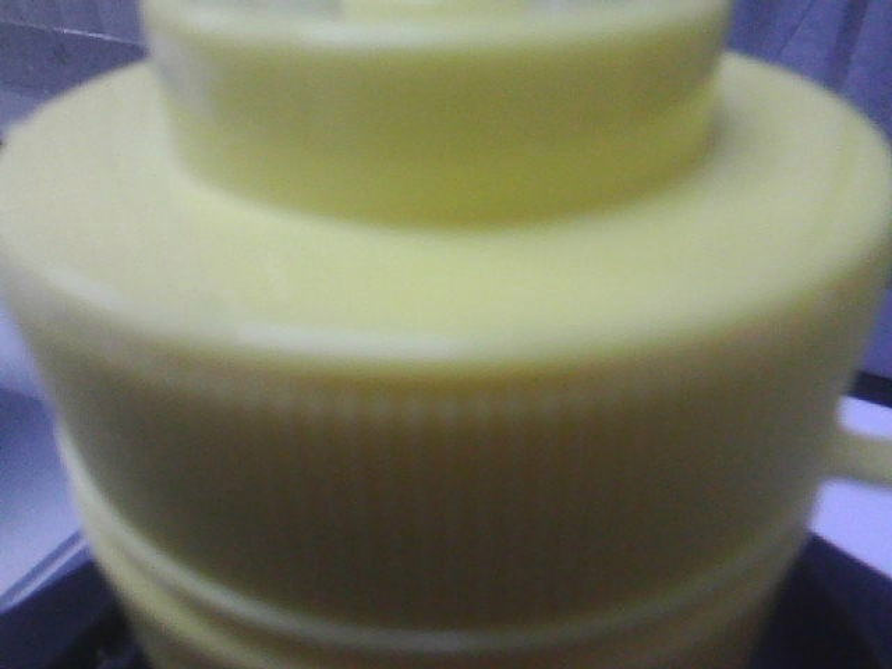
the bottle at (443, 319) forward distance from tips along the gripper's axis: 0.2 inches.
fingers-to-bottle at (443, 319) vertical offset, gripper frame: 1.2 inches up.
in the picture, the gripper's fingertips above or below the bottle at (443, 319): Below.
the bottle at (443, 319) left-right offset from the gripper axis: 0.1 inches to the left.
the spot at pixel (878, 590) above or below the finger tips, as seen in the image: Below.
